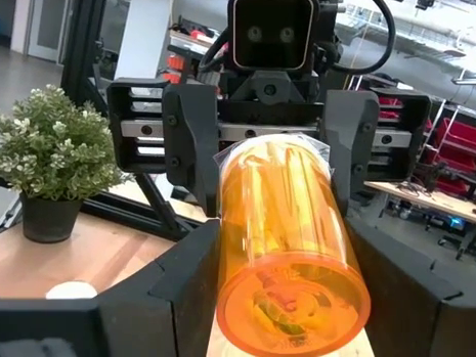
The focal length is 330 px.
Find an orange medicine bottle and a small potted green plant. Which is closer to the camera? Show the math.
Orange medicine bottle: pixel (293, 300), depth ≈ 8.5 cm
Small potted green plant: pixel (52, 158), depth ≈ 40.5 cm
Depths: 8.5 < 40.5
Closer: orange medicine bottle
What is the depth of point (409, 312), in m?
0.068
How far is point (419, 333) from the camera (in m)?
0.065
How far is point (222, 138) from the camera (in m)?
0.191
